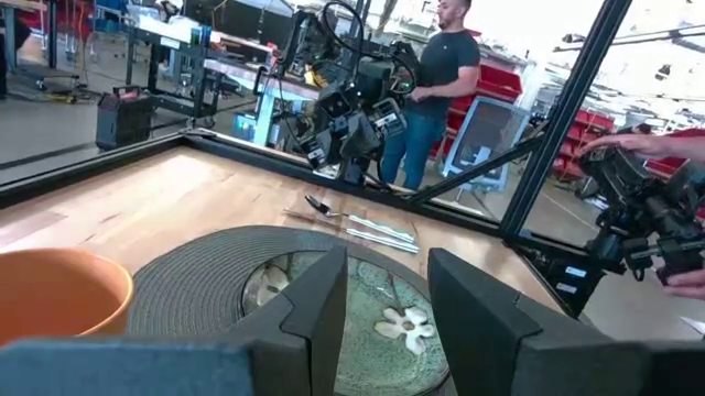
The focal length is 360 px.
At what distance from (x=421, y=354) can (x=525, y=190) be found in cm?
51.3

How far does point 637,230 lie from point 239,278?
747 mm

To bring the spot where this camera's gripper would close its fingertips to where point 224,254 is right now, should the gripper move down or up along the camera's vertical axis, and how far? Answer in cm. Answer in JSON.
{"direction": "down", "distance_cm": 4.4}

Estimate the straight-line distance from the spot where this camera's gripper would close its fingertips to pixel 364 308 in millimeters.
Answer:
294

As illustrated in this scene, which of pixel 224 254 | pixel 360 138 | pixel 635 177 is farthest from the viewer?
pixel 635 177

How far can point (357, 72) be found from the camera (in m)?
0.599

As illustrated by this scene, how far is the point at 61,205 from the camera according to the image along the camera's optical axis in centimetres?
42.0

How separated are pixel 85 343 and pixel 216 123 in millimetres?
3795

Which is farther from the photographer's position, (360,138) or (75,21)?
(75,21)

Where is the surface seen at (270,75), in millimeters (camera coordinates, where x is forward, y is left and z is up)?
(2109, 502, 744)

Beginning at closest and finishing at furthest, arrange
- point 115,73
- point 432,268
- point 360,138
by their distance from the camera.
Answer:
point 432,268
point 360,138
point 115,73

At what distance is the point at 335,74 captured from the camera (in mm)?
614

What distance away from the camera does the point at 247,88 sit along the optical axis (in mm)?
2158

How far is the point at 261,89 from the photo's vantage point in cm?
213.0

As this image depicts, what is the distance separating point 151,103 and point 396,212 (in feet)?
9.385

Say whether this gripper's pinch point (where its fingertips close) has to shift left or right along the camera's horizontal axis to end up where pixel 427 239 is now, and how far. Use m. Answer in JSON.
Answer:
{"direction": "right", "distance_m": 0.124}

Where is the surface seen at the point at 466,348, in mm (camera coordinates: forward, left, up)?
(78, -24, -32)

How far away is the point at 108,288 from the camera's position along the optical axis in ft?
0.665

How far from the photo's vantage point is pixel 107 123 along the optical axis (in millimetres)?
2570

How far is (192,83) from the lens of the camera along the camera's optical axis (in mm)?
3426

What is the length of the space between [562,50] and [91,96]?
4945 mm

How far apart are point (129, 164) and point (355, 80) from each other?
1.305 ft

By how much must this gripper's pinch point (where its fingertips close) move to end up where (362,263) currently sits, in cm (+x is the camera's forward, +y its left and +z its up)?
(33.7, 0.0, -5.9)

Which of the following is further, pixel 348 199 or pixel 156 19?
pixel 156 19

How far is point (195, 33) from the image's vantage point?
10.891 feet

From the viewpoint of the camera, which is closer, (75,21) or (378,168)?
(378,168)

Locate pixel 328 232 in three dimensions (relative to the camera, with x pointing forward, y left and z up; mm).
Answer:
(564, 41, -50)
